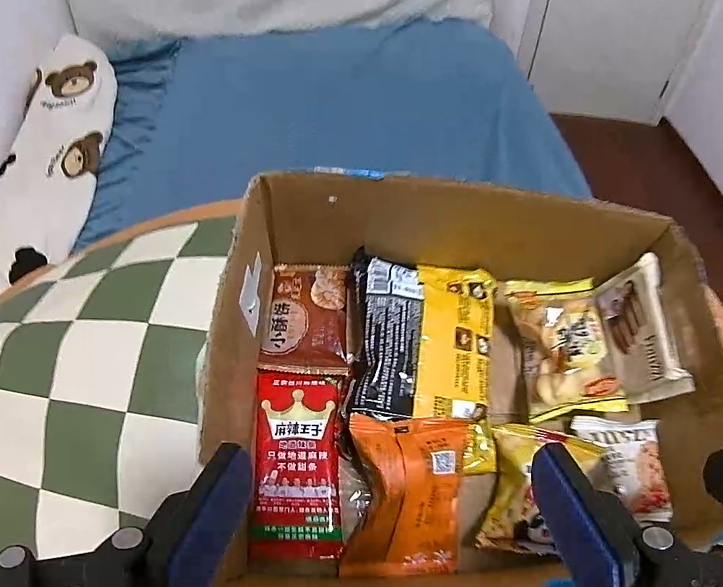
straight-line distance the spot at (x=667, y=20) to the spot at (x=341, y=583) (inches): 85.3
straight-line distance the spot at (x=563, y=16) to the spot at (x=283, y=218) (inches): 67.0
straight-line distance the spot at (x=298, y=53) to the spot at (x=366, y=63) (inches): 8.4
